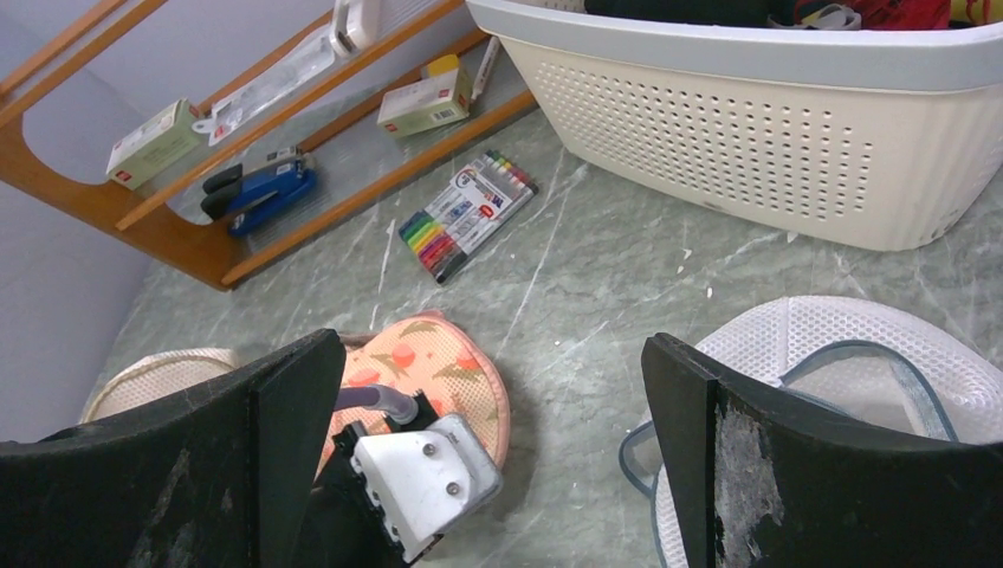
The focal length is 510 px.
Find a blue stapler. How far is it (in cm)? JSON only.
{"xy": [248, 195], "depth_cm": 68.5}
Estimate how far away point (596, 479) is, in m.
0.372
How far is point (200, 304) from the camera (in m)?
0.708
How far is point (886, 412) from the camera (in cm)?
24.6
